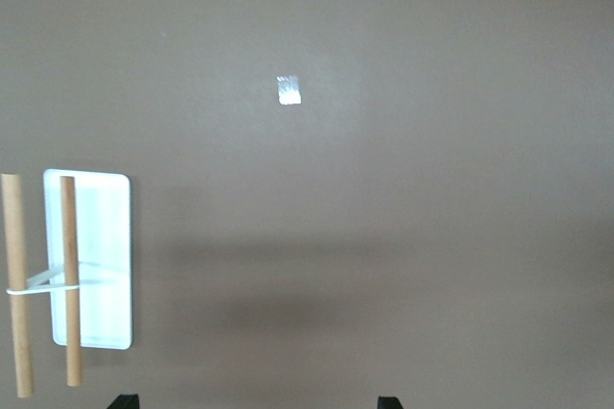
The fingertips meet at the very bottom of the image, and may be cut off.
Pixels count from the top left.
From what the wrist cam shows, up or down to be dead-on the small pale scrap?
up
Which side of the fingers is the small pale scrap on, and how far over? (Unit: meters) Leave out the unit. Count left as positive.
-0.013
